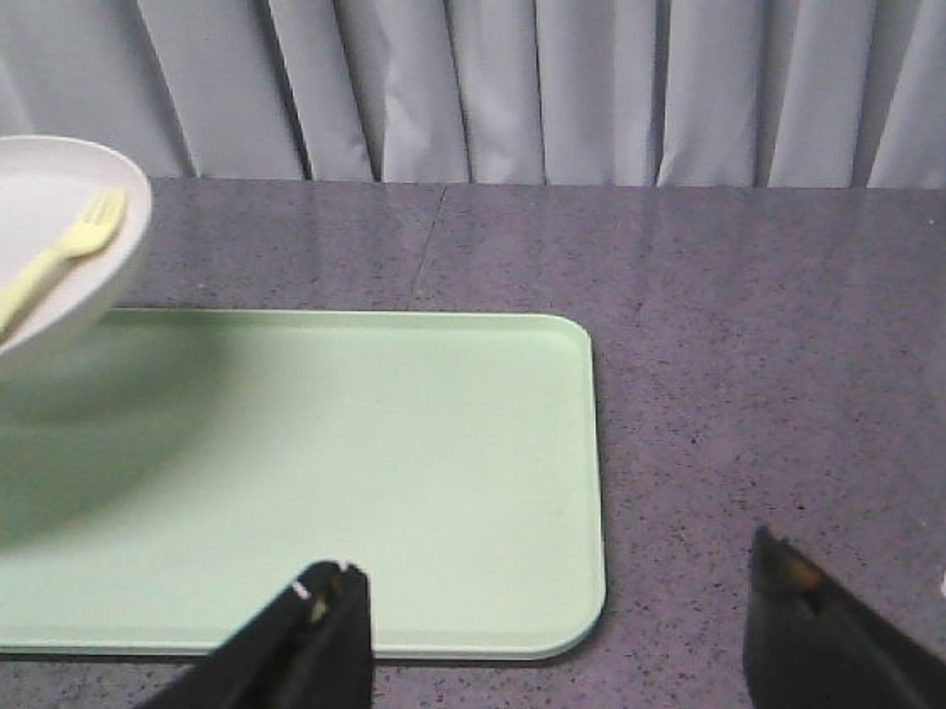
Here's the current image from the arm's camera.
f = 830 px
Swinging the camera to the right, is the small pale-yellow plastic fork at pixel (88, 236) lost from view later or earlier than the middle of the current shot?

earlier

To move the small pale-yellow plastic fork at pixel (88, 236) to the centre of the picture, should it be slid right or left?

right

